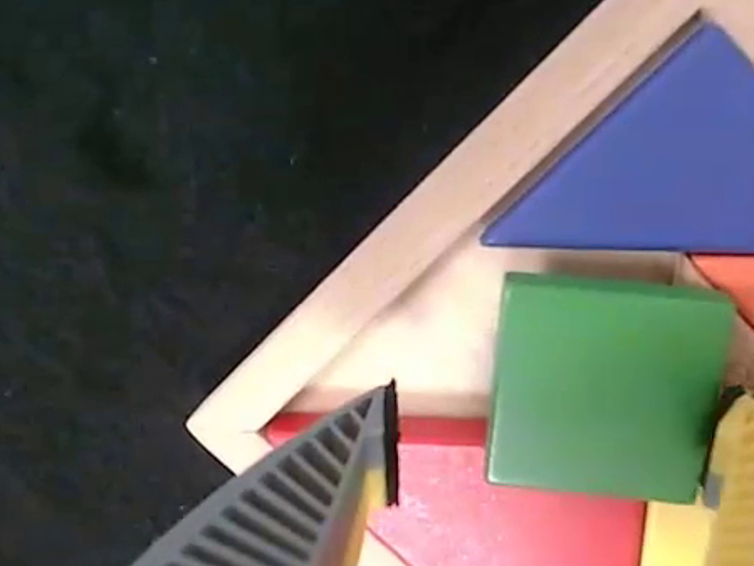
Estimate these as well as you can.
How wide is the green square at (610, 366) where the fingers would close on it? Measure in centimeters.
3.4cm.

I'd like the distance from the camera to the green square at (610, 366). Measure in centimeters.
11.9cm.

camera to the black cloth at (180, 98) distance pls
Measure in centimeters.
12.4cm.

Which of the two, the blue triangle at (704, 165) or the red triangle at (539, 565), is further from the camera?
The red triangle.

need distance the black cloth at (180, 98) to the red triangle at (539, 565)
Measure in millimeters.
103mm.

